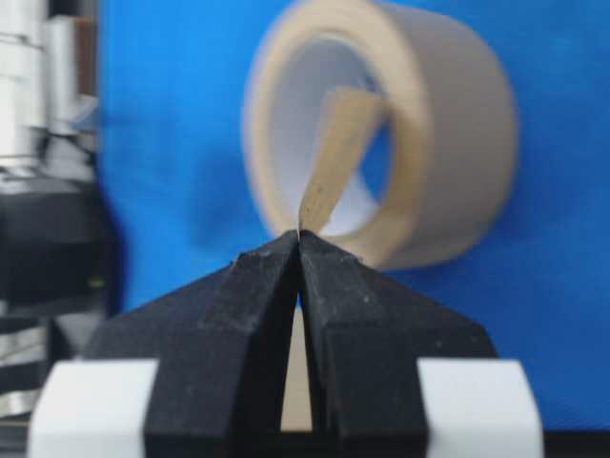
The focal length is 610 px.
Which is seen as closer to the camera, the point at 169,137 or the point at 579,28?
the point at 579,28

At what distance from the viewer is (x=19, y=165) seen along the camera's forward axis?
635 millimetres

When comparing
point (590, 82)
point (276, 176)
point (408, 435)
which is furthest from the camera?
point (276, 176)

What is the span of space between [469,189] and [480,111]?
2.5cm

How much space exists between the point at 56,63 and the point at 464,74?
1.509 ft

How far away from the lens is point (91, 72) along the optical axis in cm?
53.1

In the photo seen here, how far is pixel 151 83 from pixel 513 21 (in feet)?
0.982

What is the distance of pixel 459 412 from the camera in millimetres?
62

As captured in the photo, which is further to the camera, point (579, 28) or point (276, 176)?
point (276, 176)

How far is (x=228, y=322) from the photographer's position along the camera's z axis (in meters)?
0.076

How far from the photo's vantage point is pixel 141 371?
66mm

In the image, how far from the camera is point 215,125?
0.372 meters

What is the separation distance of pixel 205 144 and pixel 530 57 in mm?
228

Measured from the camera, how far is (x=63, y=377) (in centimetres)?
6.5

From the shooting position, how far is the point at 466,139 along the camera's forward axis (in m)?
0.188

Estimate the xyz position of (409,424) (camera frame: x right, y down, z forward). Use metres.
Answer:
(0.012, 0.020, 0.061)

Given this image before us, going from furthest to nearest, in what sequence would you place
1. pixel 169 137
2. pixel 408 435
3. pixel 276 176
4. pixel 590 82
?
pixel 169 137
pixel 276 176
pixel 590 82
pixel 408 435

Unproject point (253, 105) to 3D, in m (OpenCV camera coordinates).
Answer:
(-0.018, -0.051, 0.260)

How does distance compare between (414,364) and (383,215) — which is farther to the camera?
(383,215)

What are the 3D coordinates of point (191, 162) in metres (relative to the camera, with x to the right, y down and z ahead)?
(-0.069, -0.041, 0.403)

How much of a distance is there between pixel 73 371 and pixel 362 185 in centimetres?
21.3

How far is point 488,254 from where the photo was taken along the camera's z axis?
218 mm

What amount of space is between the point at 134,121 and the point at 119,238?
106 millimetres
